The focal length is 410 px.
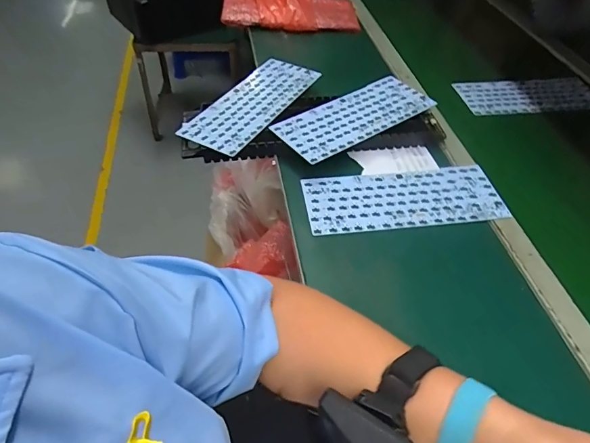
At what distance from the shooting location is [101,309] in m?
0.218

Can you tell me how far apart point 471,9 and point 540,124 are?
2.417 ft

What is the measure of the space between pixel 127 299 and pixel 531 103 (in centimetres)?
91.1

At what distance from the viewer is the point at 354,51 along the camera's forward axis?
97.5cm

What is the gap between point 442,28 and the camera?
1429 millimetres

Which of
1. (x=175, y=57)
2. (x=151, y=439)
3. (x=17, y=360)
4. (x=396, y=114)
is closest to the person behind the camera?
(x=17, y=360)

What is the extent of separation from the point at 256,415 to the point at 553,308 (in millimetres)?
407

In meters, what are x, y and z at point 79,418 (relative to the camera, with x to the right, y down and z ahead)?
(-0.103, 0.094, 0.195)

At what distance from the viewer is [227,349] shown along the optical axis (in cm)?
31.2

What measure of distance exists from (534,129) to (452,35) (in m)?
0.747

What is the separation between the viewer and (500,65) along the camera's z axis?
4.934ft

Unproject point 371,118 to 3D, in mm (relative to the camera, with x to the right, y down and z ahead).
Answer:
(139, -186, 744)

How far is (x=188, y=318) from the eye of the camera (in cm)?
28.0

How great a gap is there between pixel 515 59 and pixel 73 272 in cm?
165.4

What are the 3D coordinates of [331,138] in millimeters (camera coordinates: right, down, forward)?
(62, -142, 701)

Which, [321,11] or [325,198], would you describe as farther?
[321,11]

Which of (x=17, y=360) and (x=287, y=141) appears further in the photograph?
(x=287, y=141)

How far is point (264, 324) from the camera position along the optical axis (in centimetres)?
33.9

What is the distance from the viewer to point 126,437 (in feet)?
0.683

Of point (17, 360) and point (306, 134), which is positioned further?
point (306, 134)

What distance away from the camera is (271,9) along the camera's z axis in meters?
1.058

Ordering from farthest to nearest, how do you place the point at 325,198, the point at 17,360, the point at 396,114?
the point at 396,114
the point at 325,198
the point at 17,360

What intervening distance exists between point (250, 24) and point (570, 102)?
2.564ft
